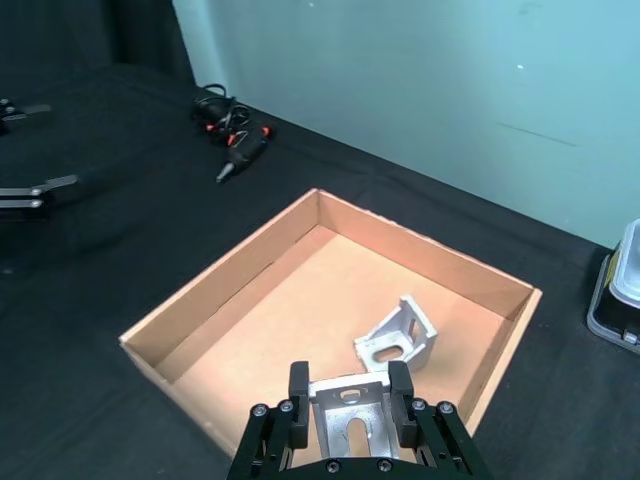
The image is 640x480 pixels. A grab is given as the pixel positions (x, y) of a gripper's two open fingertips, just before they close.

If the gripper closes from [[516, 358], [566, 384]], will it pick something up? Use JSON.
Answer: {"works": false, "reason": "finger_hits_object"}

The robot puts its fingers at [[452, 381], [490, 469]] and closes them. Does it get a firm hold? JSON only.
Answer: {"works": false, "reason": "off_balance"}

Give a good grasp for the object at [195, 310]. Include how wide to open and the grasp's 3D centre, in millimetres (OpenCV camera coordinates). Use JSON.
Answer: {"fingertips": [[472, 358], [521, 382]], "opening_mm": 32, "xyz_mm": [117, 85, 259]}

